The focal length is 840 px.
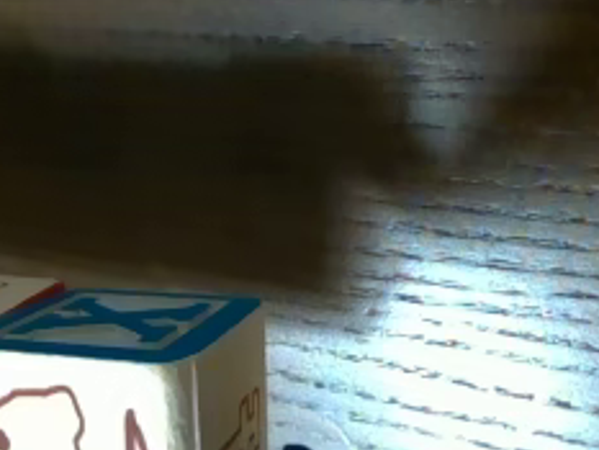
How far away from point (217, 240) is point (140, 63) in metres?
0.030

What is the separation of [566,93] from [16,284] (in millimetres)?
80

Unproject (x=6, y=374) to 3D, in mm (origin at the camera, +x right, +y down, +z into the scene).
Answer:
(-32, 16, 90)

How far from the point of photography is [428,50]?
0.108 m

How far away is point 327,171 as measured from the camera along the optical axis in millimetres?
119

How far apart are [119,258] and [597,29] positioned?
0.081 m

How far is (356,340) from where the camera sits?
0.129 m

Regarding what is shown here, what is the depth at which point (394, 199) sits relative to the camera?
0.118 m

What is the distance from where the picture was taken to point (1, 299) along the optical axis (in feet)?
0.365

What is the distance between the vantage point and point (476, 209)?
0.376 ft

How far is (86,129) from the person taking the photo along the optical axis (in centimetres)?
13.0

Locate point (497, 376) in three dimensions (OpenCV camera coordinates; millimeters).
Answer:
(29, 22, 124)

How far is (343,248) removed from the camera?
0.123 meters

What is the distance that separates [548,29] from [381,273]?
0.041 m

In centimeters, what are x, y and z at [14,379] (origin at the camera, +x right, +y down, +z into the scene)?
(-3.1, 1.7, 8.9)

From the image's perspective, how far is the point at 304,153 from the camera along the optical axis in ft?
0.393

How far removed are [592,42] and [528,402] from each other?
0.173 ft

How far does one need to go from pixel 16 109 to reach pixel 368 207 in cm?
6.0
